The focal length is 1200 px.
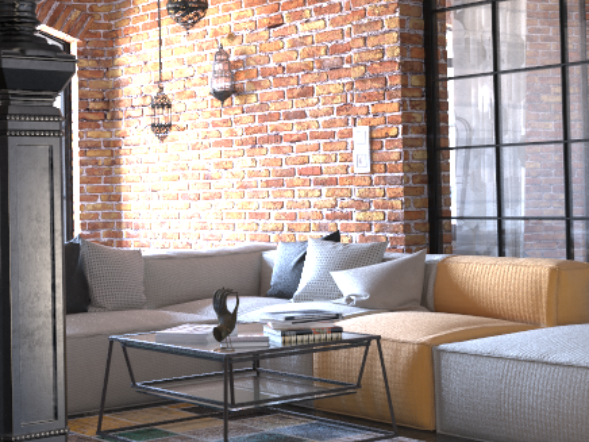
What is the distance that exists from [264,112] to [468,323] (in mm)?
2628

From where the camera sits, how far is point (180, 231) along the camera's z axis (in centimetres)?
807

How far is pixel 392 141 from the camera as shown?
21.4 feet

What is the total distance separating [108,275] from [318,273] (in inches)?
41.8

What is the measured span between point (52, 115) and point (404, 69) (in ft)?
13.7

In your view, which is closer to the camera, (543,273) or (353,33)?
(543,273)

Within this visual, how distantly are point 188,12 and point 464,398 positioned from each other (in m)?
3.47

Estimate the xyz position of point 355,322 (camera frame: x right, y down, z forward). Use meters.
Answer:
(0.27, 0.44, 5.34)

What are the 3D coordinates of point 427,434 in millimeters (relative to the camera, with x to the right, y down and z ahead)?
(522, 841, 4821)

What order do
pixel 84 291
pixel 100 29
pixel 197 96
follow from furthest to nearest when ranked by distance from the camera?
pixel 100 29, pixel 197 96, pixel 84 291

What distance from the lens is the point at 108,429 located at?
494 cm

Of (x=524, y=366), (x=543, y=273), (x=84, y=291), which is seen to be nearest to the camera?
(x=524, y=366)

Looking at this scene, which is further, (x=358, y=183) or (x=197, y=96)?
(x=197, y=96)

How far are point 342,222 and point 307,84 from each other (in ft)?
2.81

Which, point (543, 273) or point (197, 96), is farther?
point (197, 96)

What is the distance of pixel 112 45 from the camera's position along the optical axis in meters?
8.65

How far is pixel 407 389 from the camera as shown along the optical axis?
16.1 ft

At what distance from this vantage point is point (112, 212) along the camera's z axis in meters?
8.71

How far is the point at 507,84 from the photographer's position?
619 cm

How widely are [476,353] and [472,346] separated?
2.7 inches

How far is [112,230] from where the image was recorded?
343 inches

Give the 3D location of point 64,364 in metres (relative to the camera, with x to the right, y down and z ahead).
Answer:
(-0.49, 0.31, 2.55)

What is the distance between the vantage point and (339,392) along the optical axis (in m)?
4.65
